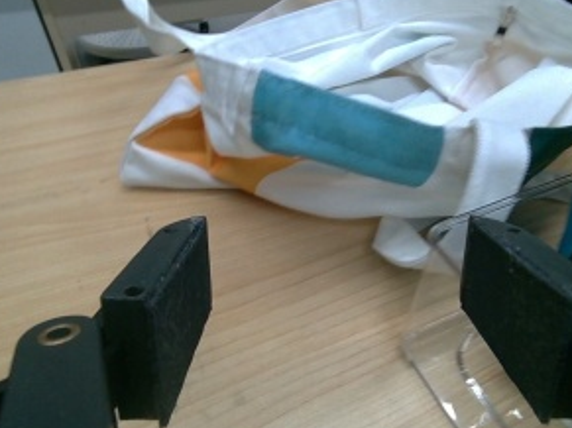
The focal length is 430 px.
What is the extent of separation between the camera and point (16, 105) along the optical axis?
1.280 feet

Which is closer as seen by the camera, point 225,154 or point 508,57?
point 225,154

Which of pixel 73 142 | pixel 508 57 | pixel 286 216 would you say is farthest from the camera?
pixel 508 57

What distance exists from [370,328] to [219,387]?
0.264 ft

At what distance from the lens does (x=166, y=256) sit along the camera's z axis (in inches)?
3.24

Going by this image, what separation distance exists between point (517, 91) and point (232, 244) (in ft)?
0.703

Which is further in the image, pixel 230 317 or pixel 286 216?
pixel 286 216

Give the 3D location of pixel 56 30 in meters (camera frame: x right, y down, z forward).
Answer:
(-0.651, -0.520, 1.212)

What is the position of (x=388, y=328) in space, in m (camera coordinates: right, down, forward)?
(0.053, 0.059, 0.217)

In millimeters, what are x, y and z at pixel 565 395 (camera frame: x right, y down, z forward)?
(48, 31, 71)

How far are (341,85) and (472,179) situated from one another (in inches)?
8.05

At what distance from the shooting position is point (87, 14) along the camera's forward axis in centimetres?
123.2

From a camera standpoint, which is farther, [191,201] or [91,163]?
[91,163]

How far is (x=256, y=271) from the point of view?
0.247 meters

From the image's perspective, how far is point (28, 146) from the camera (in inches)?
13.46

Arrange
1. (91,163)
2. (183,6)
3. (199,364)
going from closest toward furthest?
(199,364)
(91,163)
(183,6)

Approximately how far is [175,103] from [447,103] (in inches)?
9.32

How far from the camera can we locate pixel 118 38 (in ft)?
5.500

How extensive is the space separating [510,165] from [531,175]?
5.3 centimetres

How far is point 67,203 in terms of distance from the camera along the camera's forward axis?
11.42 inches

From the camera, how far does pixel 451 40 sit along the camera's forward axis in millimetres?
374

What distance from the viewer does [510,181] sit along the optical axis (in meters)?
0.178

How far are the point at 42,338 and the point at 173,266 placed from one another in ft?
0.078
